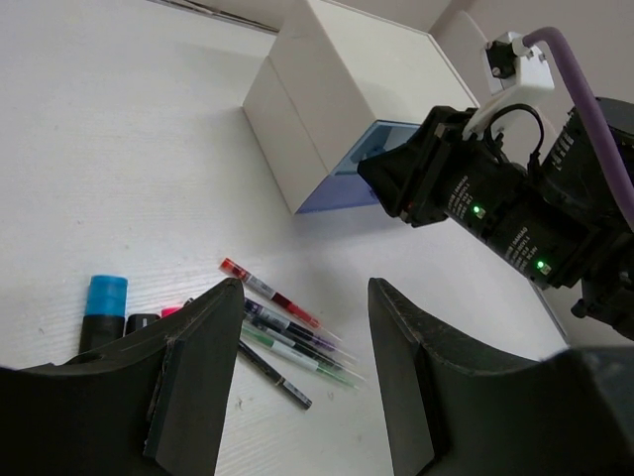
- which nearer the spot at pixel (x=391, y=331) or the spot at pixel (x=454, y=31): the spot at pixel (x=391, y=331)
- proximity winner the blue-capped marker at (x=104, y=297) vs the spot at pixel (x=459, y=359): the spot at pixel (x=459, y=359)
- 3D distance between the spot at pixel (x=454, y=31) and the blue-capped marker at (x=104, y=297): 82.9 cm
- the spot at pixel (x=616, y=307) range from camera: 23.8 cm
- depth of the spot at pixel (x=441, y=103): 42.3 cm
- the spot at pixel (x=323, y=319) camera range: 39.8 cm
